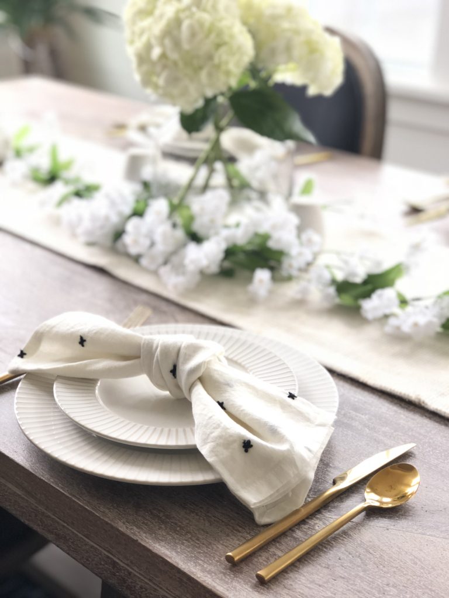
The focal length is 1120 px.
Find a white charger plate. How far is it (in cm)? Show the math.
Location: (137, 458)
Endpoints: (34, 444), (335, 398)
Size in the image = sqrt((335 - 34)^2 + (444 - 398)^2) = 304 px
Physical size ≈ 24.3 cm
Distance from the camera = focal length * physical size / size in the image = 1120 * 24.3 / 304 = 89.5 cm
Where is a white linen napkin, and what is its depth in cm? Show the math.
Location: (217, 395)
Endpoints: (47, 321), (315, 467)
Size in the image = sqrt((315 - 47)^2 + (467 - 321)^2) = 305 px
Physical size ≈ 24.6 cm
Distance from the camera = focal length * physical size / size in the image = 1120 * 24.6 / 305 = 90.3 cm
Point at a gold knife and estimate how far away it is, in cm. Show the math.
Location: (318, 501)
Endpoints: (228, 561), (414, 442)
Size in the image = sqrt((414 - 228)^2 + (561 - 442)^2) = 221 px
Physical size ≈ 16.8 cm
Distance from the camera = focal length * physical size / size in the image = 1120 * 16.8 / 221 = 85.1 cm
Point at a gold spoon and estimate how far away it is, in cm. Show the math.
Location: (375, 495)
Endpoints: (258, 579), (416, 469)
Size in the image = sqrt((416 - 258)^2 + (579 - 469)^2) = 193 px
Physical size ≈ 15.0 cm
Distance from the camera = focal length * physical size / size in the image = 1120 * 15.0 / 193 = 87.0 cm
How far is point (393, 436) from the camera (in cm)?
96.4
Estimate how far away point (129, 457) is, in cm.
88.0
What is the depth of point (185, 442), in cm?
87.5
